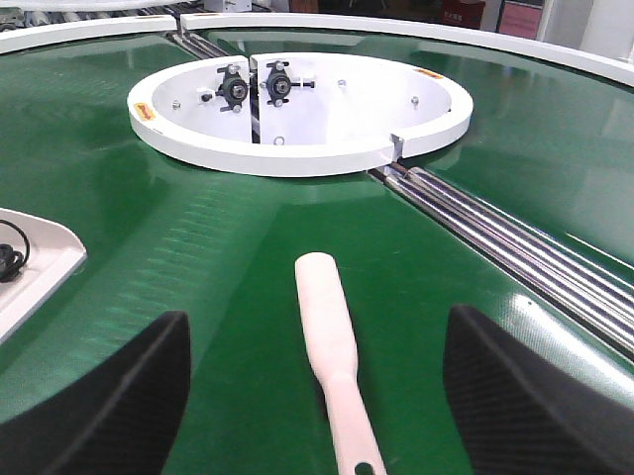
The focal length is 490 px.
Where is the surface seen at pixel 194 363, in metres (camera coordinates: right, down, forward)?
(-0.102, 0.119, 0.418)

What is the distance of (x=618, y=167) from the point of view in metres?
0.789

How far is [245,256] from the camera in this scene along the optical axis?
0.548 meters

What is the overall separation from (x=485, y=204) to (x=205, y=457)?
48.7cm

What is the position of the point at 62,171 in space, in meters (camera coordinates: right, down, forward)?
(-0.359, -0.073, 0.705)

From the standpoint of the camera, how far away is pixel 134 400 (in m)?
0.087

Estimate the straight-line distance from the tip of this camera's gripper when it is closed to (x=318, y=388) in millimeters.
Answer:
298

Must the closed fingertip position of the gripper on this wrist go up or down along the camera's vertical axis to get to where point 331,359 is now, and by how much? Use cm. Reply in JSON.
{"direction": "down", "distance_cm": 6.6}

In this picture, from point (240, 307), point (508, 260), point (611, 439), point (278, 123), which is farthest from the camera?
point (278, 123)

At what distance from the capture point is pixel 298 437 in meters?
0.362

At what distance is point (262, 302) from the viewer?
486 millimetres

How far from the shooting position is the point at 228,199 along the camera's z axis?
0.652m

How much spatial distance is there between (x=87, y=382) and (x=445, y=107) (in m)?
0.946

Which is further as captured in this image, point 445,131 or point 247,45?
point 247,45

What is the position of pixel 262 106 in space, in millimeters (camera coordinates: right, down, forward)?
(-131, -283, 1195)

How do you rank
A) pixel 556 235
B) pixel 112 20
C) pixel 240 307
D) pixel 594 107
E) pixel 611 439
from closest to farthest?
pixel 611 439, pixel 240 307, pixel 556 235, pixel 594 107, pixel 112 20

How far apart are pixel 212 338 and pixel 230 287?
71 mm

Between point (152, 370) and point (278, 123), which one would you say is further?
point (278, 123)

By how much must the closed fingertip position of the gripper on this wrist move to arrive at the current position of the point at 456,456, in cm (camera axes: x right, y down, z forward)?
(9.9, 13.7, 23.4)

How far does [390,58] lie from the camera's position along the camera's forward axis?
53.95 inches

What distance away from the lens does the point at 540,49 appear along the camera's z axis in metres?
1.418

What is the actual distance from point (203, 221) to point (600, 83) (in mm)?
1071

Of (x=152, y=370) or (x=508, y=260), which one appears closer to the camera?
(x=152, y=370)

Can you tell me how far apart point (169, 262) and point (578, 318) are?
0.419 meters

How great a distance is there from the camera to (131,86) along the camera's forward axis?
3.418 ft

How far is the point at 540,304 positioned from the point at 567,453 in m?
0.474

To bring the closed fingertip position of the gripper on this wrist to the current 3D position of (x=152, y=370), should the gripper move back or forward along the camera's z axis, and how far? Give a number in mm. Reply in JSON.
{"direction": "back", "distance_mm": 26}
